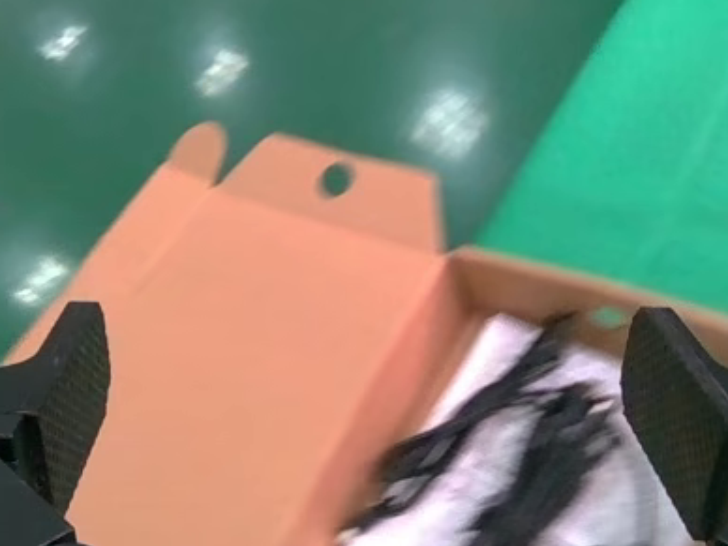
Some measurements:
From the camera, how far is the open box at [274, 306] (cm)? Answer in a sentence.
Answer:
Seen from the camera, the open box at [274, 306] lies at a depth of 52 cm.
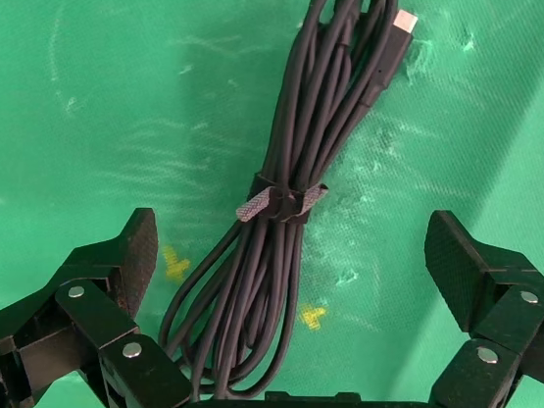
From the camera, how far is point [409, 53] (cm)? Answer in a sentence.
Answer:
Seen from the camera, point [409, 53] lies at a depth of 16 cm.
